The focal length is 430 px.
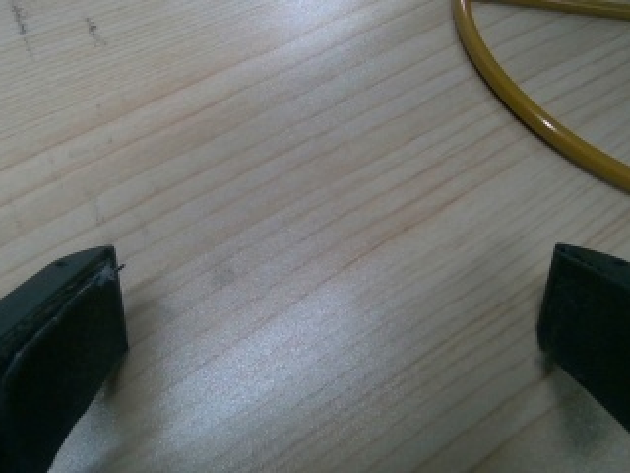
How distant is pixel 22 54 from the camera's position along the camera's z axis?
0.441ft

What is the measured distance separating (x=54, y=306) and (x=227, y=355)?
4.5cm

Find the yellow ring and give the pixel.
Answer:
[560, 129]

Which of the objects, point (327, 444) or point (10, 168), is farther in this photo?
point (10, 168)

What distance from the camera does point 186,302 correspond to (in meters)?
0.104

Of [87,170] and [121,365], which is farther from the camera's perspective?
[87,170]

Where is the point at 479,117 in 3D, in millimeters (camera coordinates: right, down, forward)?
(50, -37, 135)

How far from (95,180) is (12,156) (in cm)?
2.7

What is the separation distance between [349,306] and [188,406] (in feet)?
0.145

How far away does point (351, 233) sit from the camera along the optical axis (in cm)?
11.5

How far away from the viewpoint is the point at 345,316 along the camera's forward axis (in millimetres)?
106

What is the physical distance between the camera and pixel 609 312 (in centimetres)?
7.5

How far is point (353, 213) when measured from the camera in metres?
0.118

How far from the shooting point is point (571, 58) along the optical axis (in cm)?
14.8

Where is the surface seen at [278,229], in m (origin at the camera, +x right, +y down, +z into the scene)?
(-0.010, -0.002, 0.114)

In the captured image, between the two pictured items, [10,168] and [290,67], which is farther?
[290,67]

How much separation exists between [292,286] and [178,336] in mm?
30

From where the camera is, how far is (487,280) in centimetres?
11.2
